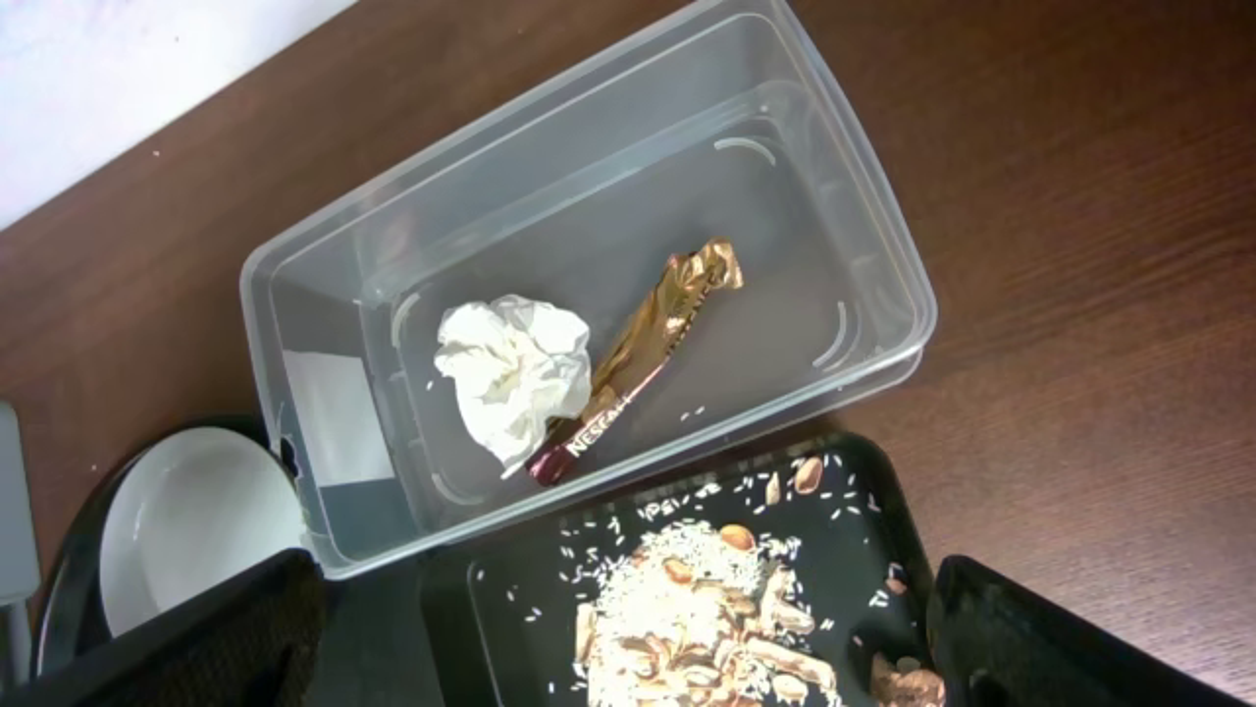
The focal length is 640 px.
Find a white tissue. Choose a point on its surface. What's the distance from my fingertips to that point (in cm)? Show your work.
Where the fingertips would meet: at (621, 586), depth ≈ 9.5 cm
White tissue: at (513, 356), depth ≈ 35.5 cm
Ahead = object depth - fingertip depth = 35.5 - 9.5 = 26.0 cm
Right of the fingertips ≈ -6.0 cm
Down from the fingertips ≈ -3.2 cm
Distance = √(ahead² + right² + down²) = √(26.0² + (-6.0)² + (-3.2)²) = 26.9 cm
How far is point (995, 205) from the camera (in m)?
0.340
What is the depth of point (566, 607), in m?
0.379
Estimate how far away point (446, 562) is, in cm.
39.9
